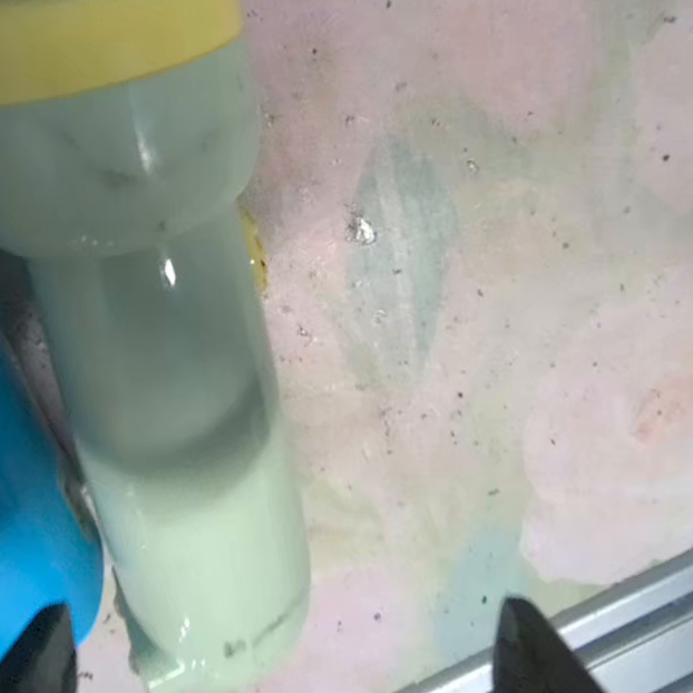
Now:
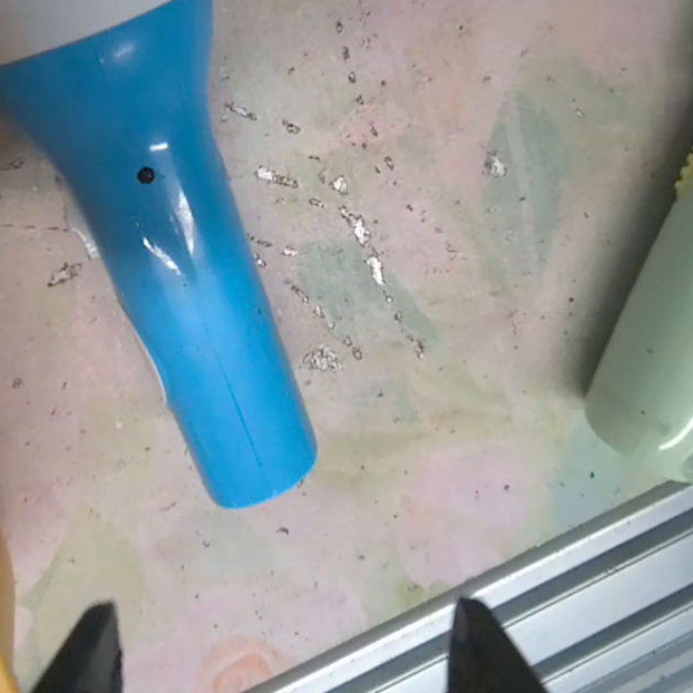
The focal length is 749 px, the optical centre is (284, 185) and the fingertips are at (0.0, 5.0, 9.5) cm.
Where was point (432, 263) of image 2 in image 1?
[279, 349]
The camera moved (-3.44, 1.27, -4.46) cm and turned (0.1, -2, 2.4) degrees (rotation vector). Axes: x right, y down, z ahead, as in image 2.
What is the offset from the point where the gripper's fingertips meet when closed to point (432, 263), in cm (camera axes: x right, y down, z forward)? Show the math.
Same point in image 1: (279, 349)
Lens distortion: small
Corrected for the turn = (279, 349) rotated by (-0.1, 2, -2.4) degrees = (312, 350)
Disparity in x = 312 - 432 = -120 px
Pixels from centre = 312 - 284 = 28 px
Depth = (focal length · move right - pixels from centre · move ahead) / disparity = (749 · (-3.44) - 28 · (-4.46)) / (-120) = (-2576.56 - (-124.88)) / (-120) = -2451.68 / (-120) = 20.4 cm
Right of the camera = (x - centre x) · depth / focal length = (432 - 284) · 20.4 / 749 = 4.0 cm
Down from the camera = (y - centre y) · depth / focal length = (263 - 185) · 20.4 / 749 = 2.1 cm
From the fingertips = (right, down, depth) - fingertips = (4.0, 2.1, 20.4) - (0.0, 5.0, 9.5) = (4.0, -2.9, 10.9) cm
If I closed now, would that point be between the fingertips? no
